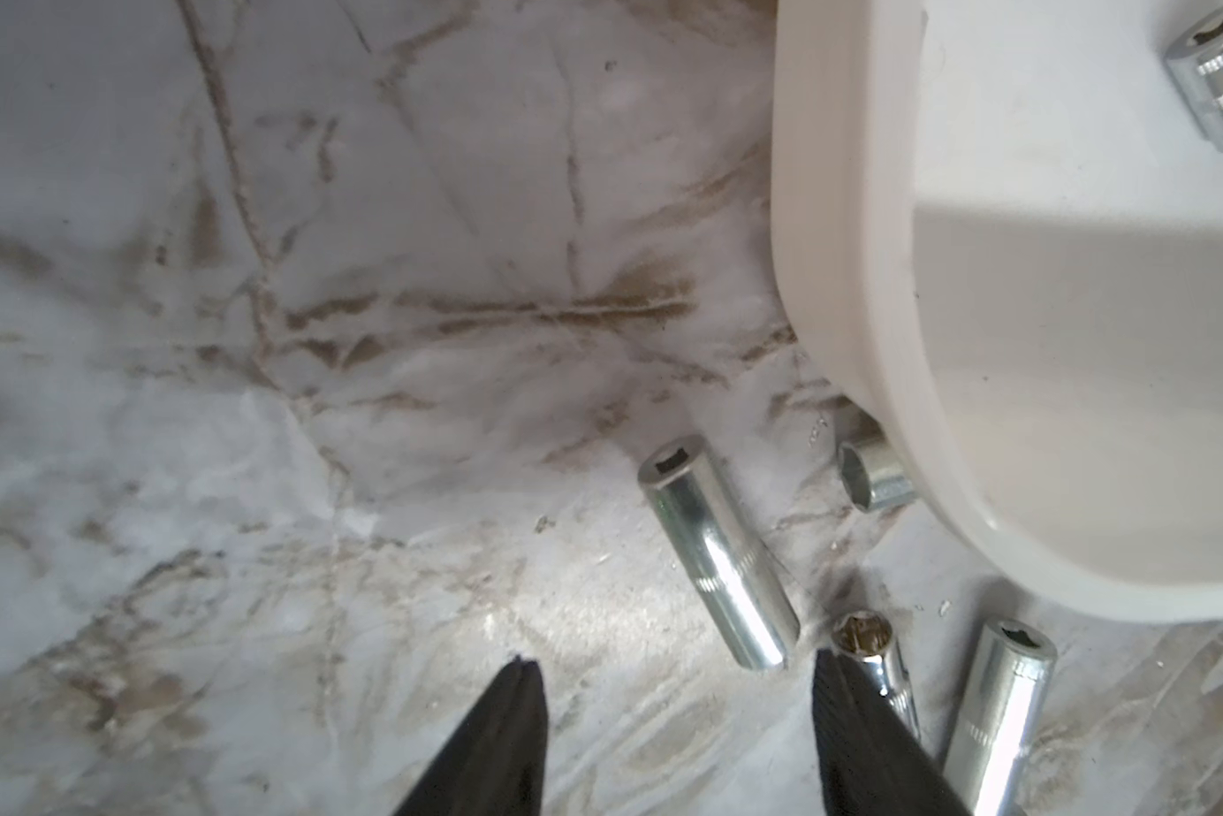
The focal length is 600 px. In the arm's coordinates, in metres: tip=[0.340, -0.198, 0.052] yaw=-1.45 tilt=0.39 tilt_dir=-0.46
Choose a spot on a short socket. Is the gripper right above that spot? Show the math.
Short socket: at (877, 480)
Where the gripper would land: (645, 564)
Error right in the image: about 0.048 m
Error up in the image: about 0.019 m
Image right, in the arm's axes = (cos(yaw), sin(yaw)) = (cos(-1.45), sin(-1.45)) = (0.121, -0.993)
Image up, in the arm's axes = (-sin(yaw), cos(yaw)) = (0.993, 0.121)
Move = error right * image right + error up * image up = 0.048 * (0.121, -0.993) + 0.019 * (0.993, 0.121) = (0.025, -0.045) m
New position = tip + move = (0.340, -0.198) + (0.025, -0.045) = (0.365, -0.243) m
Length of the move = sqrt(0.025^2 + (-0.045)^2) = 0.051 m
Lined up (within 0.02 m)? 0.051 >= 0.02, so no
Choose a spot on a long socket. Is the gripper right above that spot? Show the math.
Long socket: at (717, 555)
Where the gripper would land: (645, 564)
Error right in the image: about 0.013 m
Error up in the image: about 0.006 m
Image right, in the arm's axes = (cos(yaw), sin(yaw)) = (cos(-1.45), sin(-1.45)) = (0.121, -0.993)
Image up, in the arm's axes = (-sin(yaw), cos(yaw)) = (0.993, 0.121)
Move = error right * image right + error up * image up = 0.013 * (0.121, -0.993) + 0.006 * (0.993, 0.121) = (0.008, -0.012) m
New position = tip + move = (0.340, -0.198) + (0.008, -0.012) = (0.348, -0.210) m
Length of the move = sqrt(0.008^2 + (-0.012)^2) = 0.014 m
Lined up (within 0.02 m)? 0.014 < 0.02, so yes
